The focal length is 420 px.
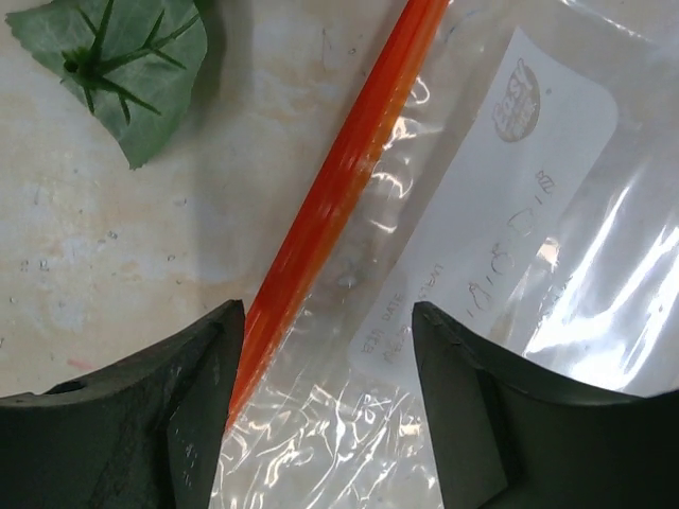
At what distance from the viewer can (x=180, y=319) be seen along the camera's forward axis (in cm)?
16.3

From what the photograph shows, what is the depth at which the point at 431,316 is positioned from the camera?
131 mm

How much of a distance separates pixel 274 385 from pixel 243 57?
12.6 centimetres

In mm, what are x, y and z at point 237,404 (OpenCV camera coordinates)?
(-42, 61, 172)

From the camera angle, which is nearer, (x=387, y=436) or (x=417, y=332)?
(x=417, y=332)

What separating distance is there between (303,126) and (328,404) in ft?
0.373

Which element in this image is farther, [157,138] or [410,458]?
[410,458]

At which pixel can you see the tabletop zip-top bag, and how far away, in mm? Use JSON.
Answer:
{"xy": [509, 265], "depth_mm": 169}

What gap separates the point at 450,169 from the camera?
0.158m

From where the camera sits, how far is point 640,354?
18.5 centimetres

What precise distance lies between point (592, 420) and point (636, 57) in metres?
0.162

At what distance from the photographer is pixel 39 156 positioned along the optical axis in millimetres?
144

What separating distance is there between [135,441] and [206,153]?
10.6cm

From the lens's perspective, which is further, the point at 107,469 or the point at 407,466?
the point at 407,466

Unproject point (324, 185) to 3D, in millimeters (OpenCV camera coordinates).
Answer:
(-6, -27, 153)

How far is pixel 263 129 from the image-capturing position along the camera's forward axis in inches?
5.84

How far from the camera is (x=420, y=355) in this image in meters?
0.140

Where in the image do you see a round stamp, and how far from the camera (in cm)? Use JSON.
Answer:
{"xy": [517, 101], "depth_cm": 15.3}

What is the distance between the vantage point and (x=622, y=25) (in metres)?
0.150
